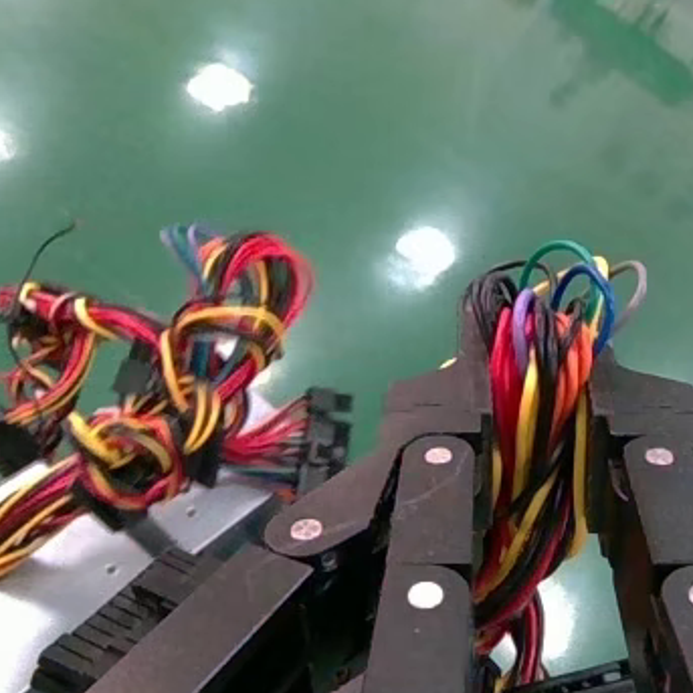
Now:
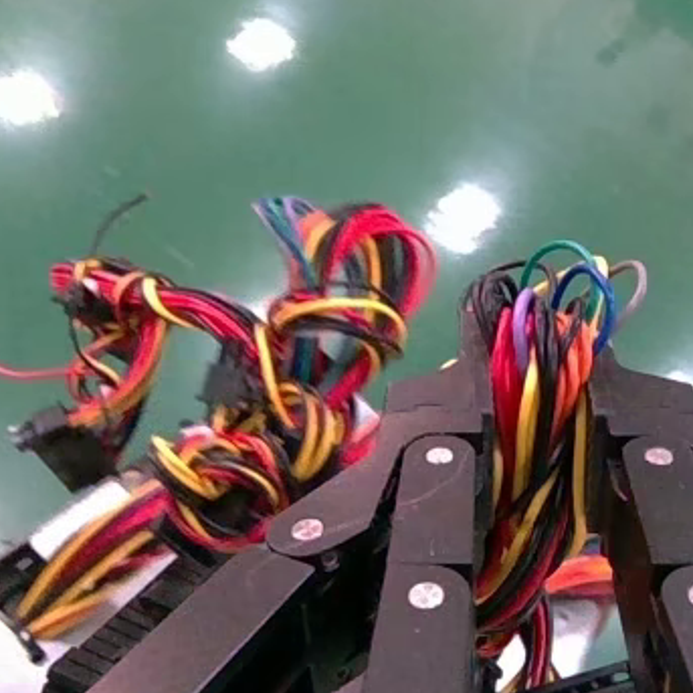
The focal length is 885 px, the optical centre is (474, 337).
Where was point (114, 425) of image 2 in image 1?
[46, 424]
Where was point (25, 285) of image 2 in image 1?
out of view
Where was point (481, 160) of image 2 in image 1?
[435, 199]
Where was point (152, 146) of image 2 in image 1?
[106, 187]
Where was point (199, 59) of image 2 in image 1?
[153, 103]
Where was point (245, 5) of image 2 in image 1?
[200, 50]
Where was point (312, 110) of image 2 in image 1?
[265, 151]
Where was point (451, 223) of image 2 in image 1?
[403, 259]
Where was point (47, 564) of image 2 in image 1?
out of view
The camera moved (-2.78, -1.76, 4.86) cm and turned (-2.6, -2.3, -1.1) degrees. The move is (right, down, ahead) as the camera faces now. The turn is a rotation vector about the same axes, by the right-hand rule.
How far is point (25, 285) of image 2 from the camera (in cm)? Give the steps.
Same point in image 1: out of view, so can't triangulate
Estimated depth ≈ 139.1 cm
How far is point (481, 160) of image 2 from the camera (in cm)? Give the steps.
Same point in image 1: (435, 199)
Lens distortion: small
With the camera's turn undone = (435, 199) rotated by (2.6, 2.3, 1.1) degrees = (473, 157)
Disparity in x = 473 − 481 = -8 px, too small to triangulate
Estimated depth ≈ 230.4 cm
